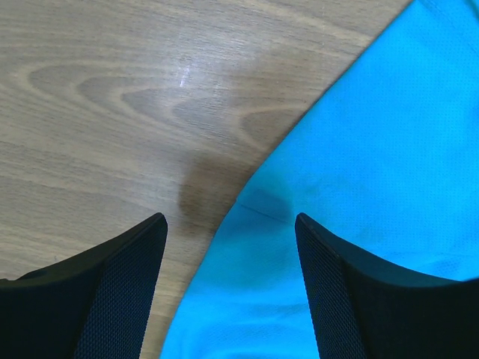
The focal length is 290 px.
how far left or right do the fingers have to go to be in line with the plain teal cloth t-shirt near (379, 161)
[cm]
7.8 cm right.
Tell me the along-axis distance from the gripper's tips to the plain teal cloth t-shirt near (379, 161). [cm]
2.4 cm.
